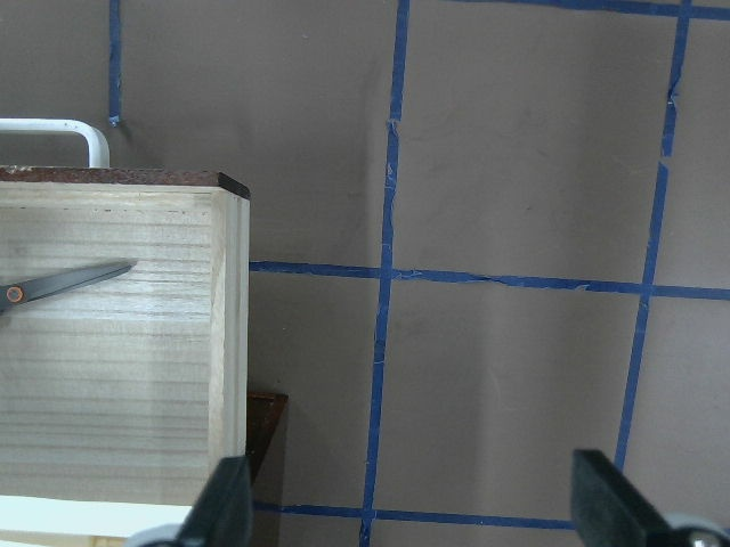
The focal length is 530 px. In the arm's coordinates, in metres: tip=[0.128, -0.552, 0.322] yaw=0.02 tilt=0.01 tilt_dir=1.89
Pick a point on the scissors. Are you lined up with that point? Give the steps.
Scissors: at (26, 291)
Going straight down, the gripper lands at: (383, 302)
Error right in the image ≈ -0.252 m
Error up in the image ≈ 0.030 m
Image right, in the arm's axes = (cos(yaw), sin(yaw)) = (cos(0.02), sin(0.02)) = (1.000, 0.020)
Image up, in the arm's axes = (-sin(yaw), cos(yaw)) = (-0.020, 1.000)
Move = error right * image right + error up * image up = -0.252 * (1.000, 0.020) + 0.030 * (-0.020, 1.000) = (-0.253, 0.025) m
Target = tip + move = (0.128, -0.552) + (-0.253, 0.025) = (-0.125, -0.527) m
Length of the move = sqrt((-0.253)^2 + 0.025^2) = 0.254 m
Lined up (within 0.02 m)? 0.254 >= 0.02, so no
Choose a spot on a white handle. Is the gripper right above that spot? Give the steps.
White handle: at (31, 125)
Going straight down, the gripper lands at: (383, 302)
Error right in the image ≈ -0.220 m
Error up in the image ≈ 0.138 m
Image right, in the arm's axes = (cos(yaw), sin(yaw)) = (cos(0.02), sin(0.02)) = (1.000, 0.020)
Image up, in the arm's axes = (-sin(yaw), cos(yaw)) = (-0.020, 1.000)
Move = error right * image right + error up * image up = -0.220 * (1.000, 0.020) + 0.138 * (-0.020, 1.000) = (-0.223, 0.134) m
Target = tip + move = (0.128, -0.552) + (-0.223, 0.134) = (-0.095, -0.418) m
Length of the move = sqrt((-0.223)^2 + 0.134^2) = 0.260 m
Lined up (within 0.02 m)? 0.260 >= 0.02, so no
